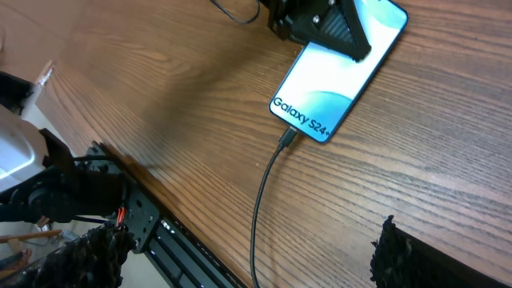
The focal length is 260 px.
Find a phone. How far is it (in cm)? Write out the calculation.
Pixel: (322, 86)
Edges: (309, 42), (368, 81)
Size in pixels = √((368 - 309)² + (81 - 42)²) = 71 px
Real size ≈ 7.4 cm
Depth = focal length · real size / size in pixels = 260 · 7.4 / 71 = 27.1 cm
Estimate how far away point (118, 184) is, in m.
0.37
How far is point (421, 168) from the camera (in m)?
0.24
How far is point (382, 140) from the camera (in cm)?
26.0
